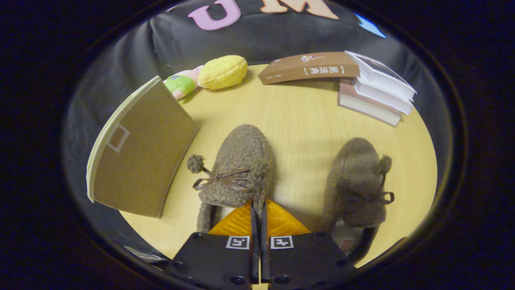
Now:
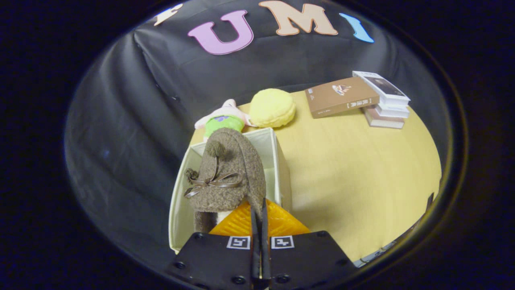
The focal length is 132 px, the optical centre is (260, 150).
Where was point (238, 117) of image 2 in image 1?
[190, 77]
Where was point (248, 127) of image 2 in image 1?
[201, 89]
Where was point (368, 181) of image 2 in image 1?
[288, 175]
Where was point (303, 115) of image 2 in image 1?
[254, 80]
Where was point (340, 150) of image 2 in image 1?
[266, 119]
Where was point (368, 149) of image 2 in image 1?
[314, 128]
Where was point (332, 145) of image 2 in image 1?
[260, 112]
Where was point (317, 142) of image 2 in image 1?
[245, 107]
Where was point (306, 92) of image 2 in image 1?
[272, 61]
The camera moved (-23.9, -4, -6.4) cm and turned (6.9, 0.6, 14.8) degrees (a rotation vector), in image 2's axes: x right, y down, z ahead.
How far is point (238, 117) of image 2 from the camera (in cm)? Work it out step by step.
Match in image 1: (190, 77)
Lens distortion: too large to triangulate
Depth by eye ≈ 45.1 cm
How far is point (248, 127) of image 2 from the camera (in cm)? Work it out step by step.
Match in image 1: (201, 89)
Lens distortion: too large to triangulate
Depth by eye ≈ 49.7 cm
